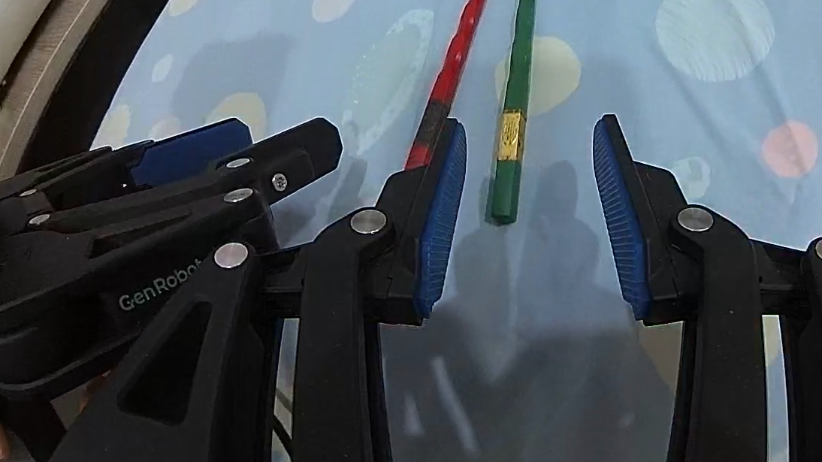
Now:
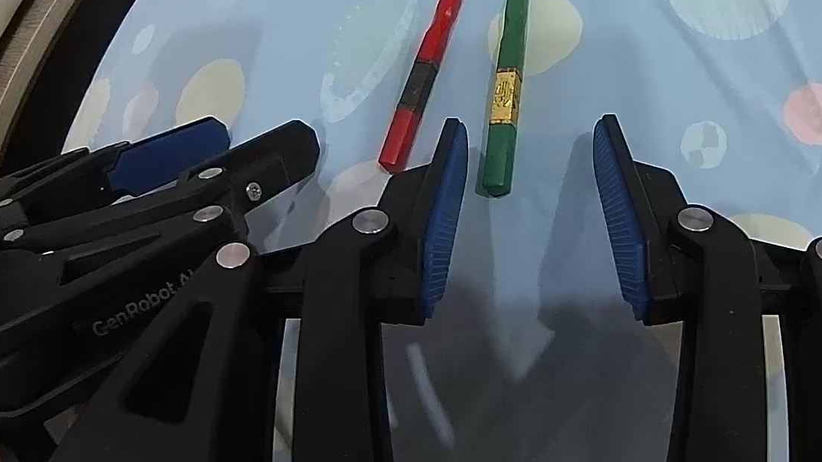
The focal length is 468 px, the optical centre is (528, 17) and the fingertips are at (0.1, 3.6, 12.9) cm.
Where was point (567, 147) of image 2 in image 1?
[566, 181]
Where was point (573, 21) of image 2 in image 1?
[573, 65]
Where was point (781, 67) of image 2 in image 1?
[762, 107]
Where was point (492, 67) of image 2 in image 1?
[499, 109]
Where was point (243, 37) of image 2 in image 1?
[263, 73]
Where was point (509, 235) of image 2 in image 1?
[514, 260]
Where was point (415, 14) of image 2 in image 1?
[427, 56]
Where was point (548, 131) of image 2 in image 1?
[550, 166]
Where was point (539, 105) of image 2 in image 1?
[542, 143]
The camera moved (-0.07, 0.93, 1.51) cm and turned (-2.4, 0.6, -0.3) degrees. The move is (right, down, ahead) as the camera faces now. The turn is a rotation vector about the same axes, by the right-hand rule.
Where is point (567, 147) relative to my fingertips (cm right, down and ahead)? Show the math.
Same point in image 1: (566, 181)
Lens distortion: too large to triangulate
Depth ≈ 13.1 cm
Right of the camera ≈ 1.1 cm
Down from the camera ≈ 3.8 cm
Offset = (right, down, depth) − fingertips = (1.1, 3.8, 13.1) − (0.1, 3.6, 12.9) = (1.0, 0.2, 0.2) cm
Between the fingers? yes
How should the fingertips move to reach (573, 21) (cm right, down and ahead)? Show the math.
Same point in image 1: (573, 65)
Lens distortion: small
Corrected for the turn = (573, 65) rotated by (2.4, -0.6, 0.3) degrees = (568, 45)
Parallax in y = 45 − 21 = 24 px
Pixels from centre = 45 − 17 = 28 px
Depth = (focal length × move down − pixels from centre × move ahead) ÷ parallax = (468 × 0.93 − 28 × 1.51) ÷ 24 = (435.24 − 42.28) ÷ 24 = 392.96 ÷ 24 = 16.4 cm
Right of the camera = (x − centre x) × depth ÷ focal length = (573 − 528) × 16.4 ÷ 468 = 1.6 cm
Down from the camera = (y − centre y) × depth ÷ focal length = (21 − 17) × 16.4 ÷ 468 = 0.1 cm
Offset = (right, down, depth) − fingertips = (1.6, 0.1, 16.4) − (0.1, 3.6, 12.9) = (1.5, -3.5, 3.5) cm
Between the fingers? no
